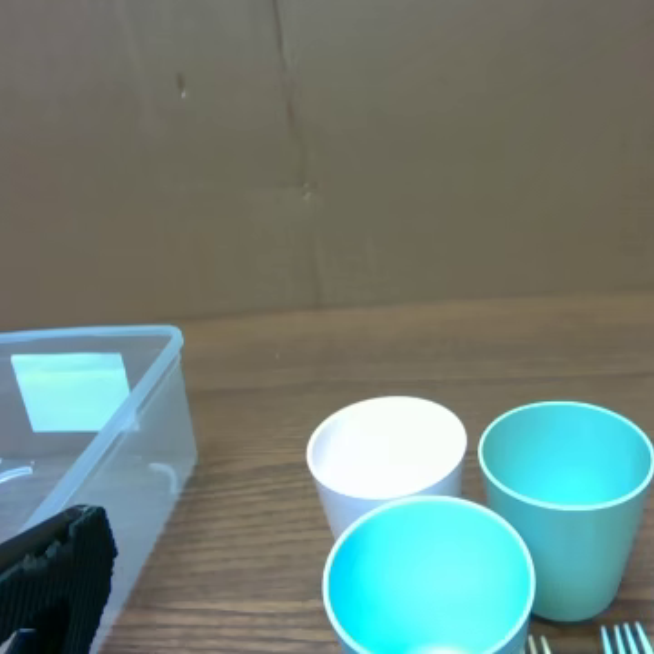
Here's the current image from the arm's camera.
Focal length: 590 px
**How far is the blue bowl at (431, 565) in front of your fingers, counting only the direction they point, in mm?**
115

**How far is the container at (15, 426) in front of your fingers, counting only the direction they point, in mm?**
280

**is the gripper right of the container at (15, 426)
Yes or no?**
yes

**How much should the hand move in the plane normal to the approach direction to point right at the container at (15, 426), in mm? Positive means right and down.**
[-268, 171]

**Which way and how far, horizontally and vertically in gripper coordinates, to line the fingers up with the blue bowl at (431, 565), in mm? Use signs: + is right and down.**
[20, 128]

